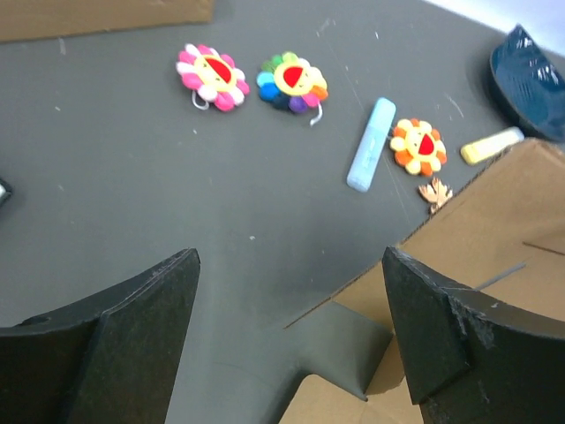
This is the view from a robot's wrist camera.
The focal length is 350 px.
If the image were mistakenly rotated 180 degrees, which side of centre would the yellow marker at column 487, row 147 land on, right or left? left
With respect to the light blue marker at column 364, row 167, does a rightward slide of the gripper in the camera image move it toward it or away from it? toward it
